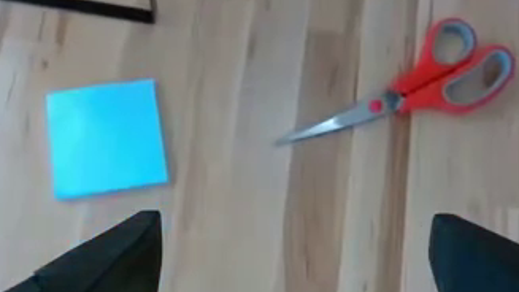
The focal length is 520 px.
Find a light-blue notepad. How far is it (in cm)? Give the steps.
Pixel: (107, 149)
Opposite edges: (51, 147), (161, 131)
Size in pixels = √((161 − 51)² + (147 − 131)²) = 111 px
Physical size ≈ 7.7 cm
Distance = focal length × physical size / size in pixels = 520 × 7.7 / 111 = 36.1 cm
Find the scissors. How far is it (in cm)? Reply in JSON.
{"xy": [459, 75], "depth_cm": 40.1}
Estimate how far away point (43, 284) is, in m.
0.07
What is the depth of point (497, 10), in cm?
43.4
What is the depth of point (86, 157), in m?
0.36
